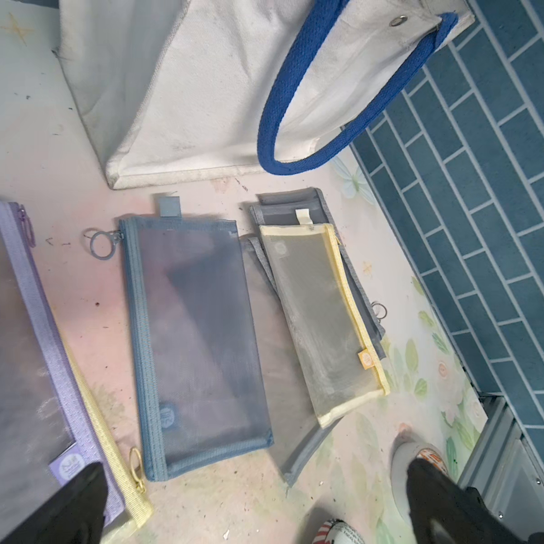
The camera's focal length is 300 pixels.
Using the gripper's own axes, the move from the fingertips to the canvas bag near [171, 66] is 6.0 cm left, 12.3 cm up and 19.7 cm forward.
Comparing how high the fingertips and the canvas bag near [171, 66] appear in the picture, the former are lower.
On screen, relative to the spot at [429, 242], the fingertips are lower.
